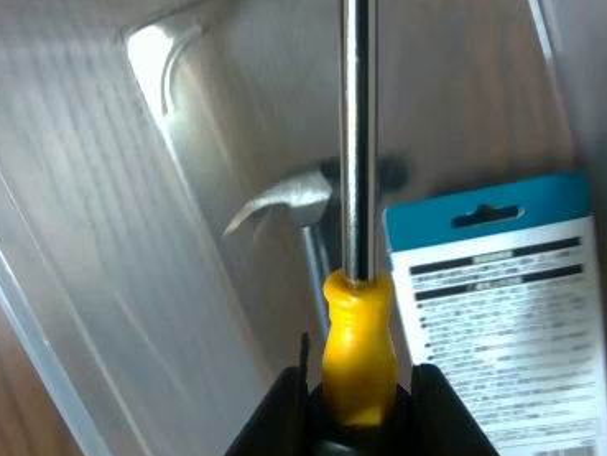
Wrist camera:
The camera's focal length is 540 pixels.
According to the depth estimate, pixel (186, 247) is 248 mm from the camera.
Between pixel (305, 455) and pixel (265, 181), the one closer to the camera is pixel (305, 455).
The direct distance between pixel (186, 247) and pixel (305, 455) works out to 177 mm.
